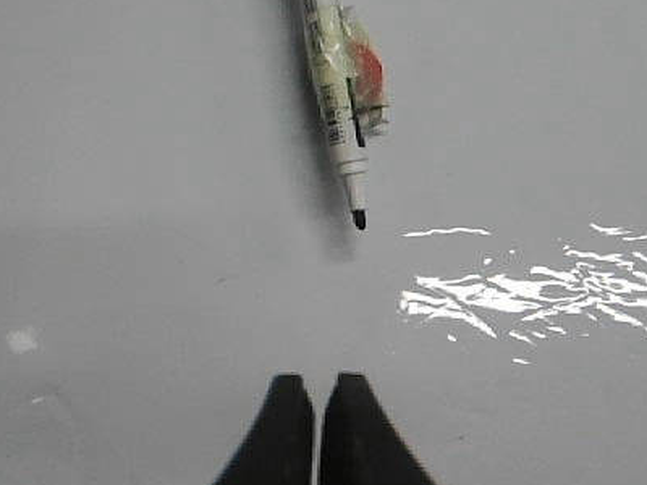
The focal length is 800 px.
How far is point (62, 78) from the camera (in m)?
0.333
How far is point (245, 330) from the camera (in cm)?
32.3
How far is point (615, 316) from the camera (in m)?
0.321
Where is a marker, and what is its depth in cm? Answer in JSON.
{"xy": [334, 71], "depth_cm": 30.5}
